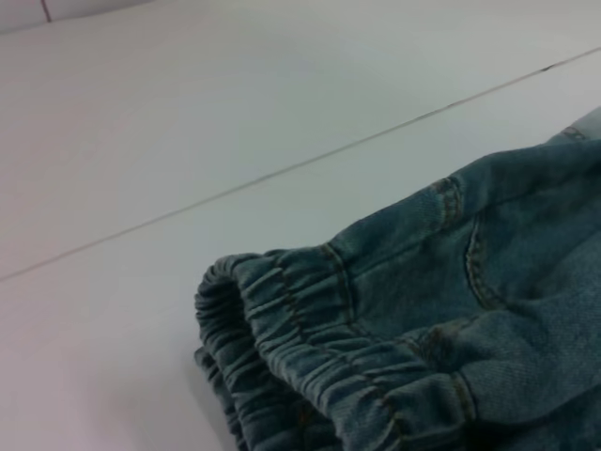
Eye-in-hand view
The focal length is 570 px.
From where this photo was taken, how far away is pixel column 57, row 393 in centimetres? Leave out the unit.
Answer: 26.7
Distance, pixel column 54, row 138 to pixel column 254, row 154 in centimetres? Leave out the unit.
Answer: 19.2
For pixel column 254, row 154 and pixel column 470, row 78, whose distance to the camera is larger?
Answer: pixel column 470, row 78
Could you estimate how far pixel column 556, row 40 is from the camera in centimetres? Leave out the unit.
Answer: 57.2
Depth check: is pixel column 54, row 138 in front of pixel column 299, row 207 from the camera's point of view? (Y/N)
Answer: N.
How far does pixel column 299, row 207 sit from pixel column 370, row 30 in centimetres? Leave out the unit.
Answer: 36.3
Work out how far pixel column 370, row 30 is from the camera's viewpoint. Give it in centimetres. Leave out the unit.
Answer: 65.7
